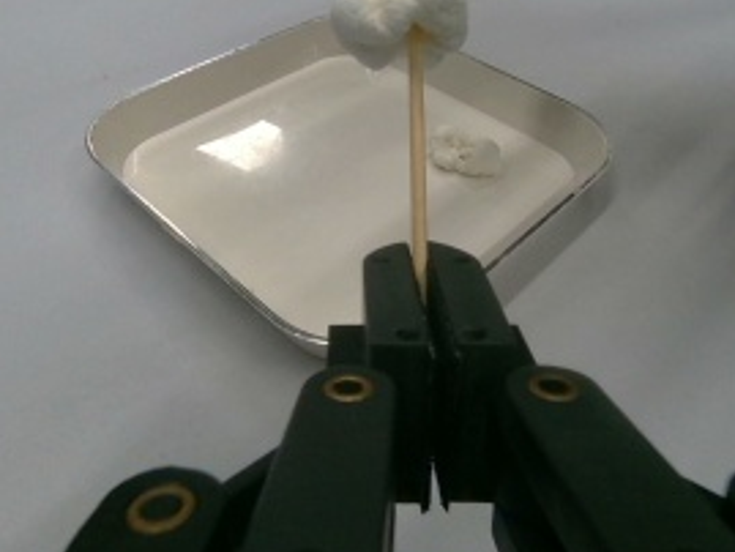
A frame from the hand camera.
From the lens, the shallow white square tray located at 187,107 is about 9 inches away.
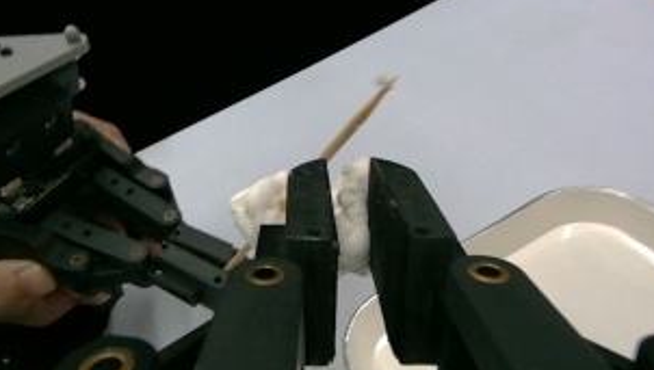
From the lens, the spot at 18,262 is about 8 inches away.
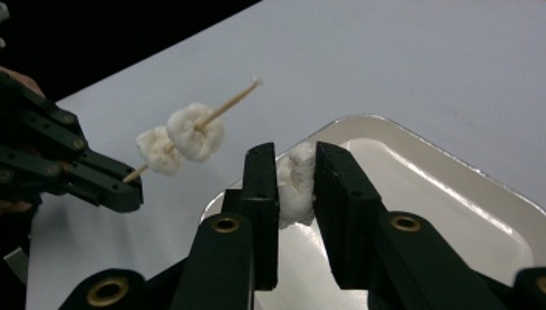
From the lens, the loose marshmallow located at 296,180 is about 4 inches away.
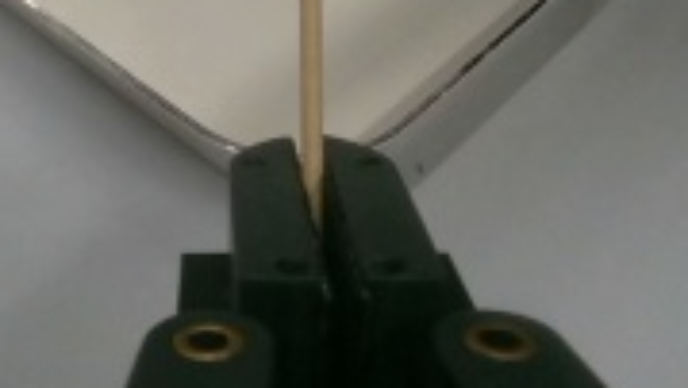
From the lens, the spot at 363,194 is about 4 inches away.
